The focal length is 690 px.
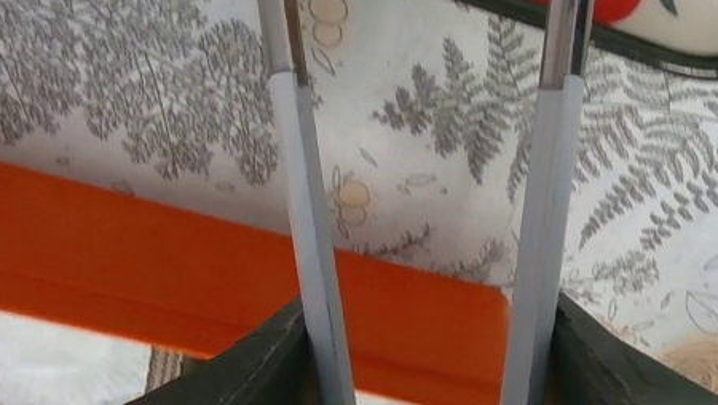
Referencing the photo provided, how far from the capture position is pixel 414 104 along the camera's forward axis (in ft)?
0.680

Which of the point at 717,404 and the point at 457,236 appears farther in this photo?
the point at 457,236

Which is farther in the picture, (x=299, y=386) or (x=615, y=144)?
(x=615, y=144)

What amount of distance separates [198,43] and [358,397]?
0.456ft

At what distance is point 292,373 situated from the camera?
0.104 m

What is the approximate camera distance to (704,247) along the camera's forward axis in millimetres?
224

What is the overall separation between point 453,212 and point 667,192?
0.230 feet

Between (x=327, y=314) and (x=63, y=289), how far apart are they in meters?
0.100

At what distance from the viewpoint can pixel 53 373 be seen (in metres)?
0.259

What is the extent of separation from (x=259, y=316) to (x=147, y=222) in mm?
50

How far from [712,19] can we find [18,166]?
212 millimetres

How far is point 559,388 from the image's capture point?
0.350ft

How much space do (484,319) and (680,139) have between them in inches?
3.33

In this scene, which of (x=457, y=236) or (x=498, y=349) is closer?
(x=498, y=349)

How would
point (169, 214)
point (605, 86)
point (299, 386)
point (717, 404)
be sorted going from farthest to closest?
point (169, 214) → point (605, 86) → point (299, 386) → point (717, 404)

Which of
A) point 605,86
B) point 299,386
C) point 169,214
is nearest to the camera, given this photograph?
point 299,386

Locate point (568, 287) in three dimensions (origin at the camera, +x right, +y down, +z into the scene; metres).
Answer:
(0.074, 0.030, 0.236)

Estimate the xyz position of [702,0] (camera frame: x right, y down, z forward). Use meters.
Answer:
(0.094, -0.055, 0.180)

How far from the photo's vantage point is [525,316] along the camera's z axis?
0.355 feet

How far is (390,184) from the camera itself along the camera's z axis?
0.222 meters

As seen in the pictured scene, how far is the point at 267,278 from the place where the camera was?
21.2 centimetres

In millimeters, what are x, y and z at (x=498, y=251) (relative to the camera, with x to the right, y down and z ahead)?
(48, 17, 231)

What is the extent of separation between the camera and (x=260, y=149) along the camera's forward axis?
219 mm
